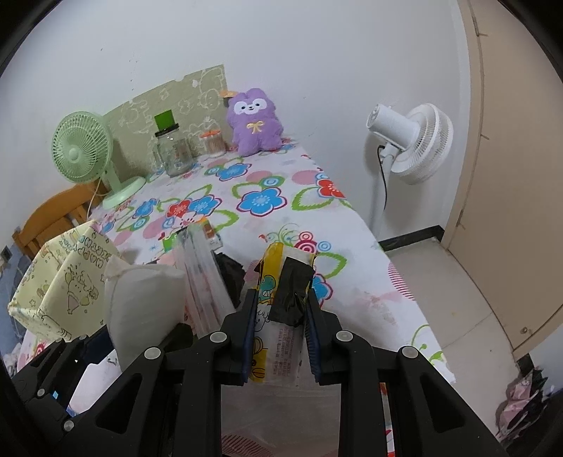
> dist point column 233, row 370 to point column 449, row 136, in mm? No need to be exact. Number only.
682
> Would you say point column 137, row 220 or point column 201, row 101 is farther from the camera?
point column 201, row 101
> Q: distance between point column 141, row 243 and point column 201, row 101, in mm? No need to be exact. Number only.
487
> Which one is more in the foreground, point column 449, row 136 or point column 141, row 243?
point column 141, row 243
